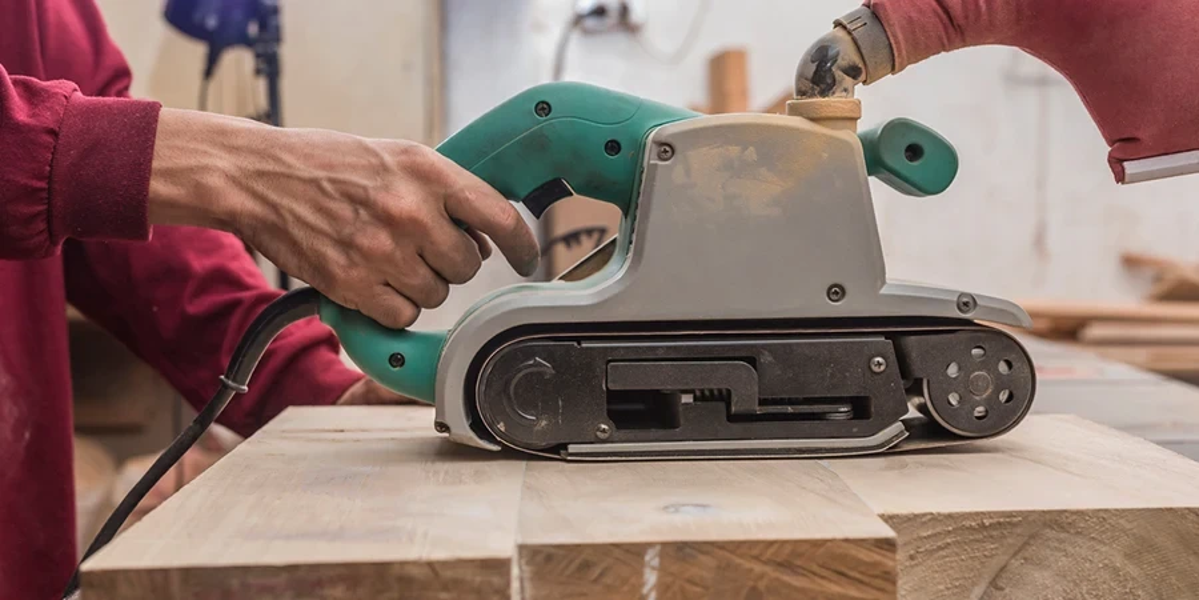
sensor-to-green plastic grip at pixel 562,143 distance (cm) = 88.3
